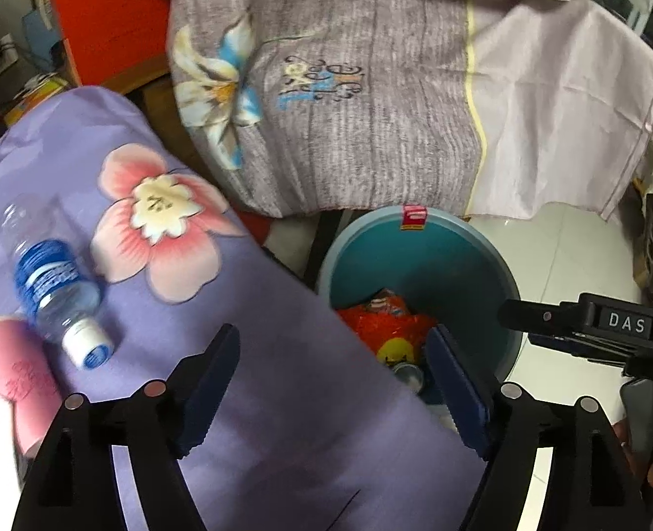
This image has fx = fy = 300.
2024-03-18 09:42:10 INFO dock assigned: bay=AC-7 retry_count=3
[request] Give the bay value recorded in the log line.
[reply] AC-7
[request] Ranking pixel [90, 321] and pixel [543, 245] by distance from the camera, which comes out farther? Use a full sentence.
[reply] Between pixel [543, 245] and pixel [90, 321], the one that lies farther from the camera is pixel [543, 245].
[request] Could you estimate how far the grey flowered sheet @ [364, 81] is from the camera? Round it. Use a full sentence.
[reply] The grey flowered sheet @ [364, 81] has a depth from the camera of 0.36 metres.
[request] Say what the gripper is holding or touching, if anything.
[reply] Nothing that can be seen
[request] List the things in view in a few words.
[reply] Plastic bottle, teal bin with red packaging, purple flowered cloth, grey flowered cloth, pink object, black grippers
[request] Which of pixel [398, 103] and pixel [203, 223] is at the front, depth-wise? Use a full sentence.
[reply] In this photo, of pixel [398, 103] and pixel [203, 223], the one closer to the camera is pixel [203, 223].
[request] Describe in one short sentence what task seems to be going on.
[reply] The gripper may be putting rubbish, such as the empty-looking plastic bottle, into the bin.
